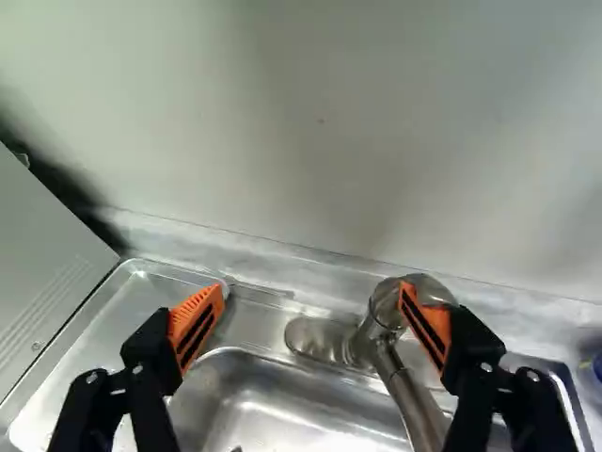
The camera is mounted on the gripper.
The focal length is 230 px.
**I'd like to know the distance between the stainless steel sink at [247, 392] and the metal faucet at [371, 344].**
roughly 352mm

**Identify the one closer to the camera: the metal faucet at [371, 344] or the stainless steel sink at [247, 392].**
the metal faucet

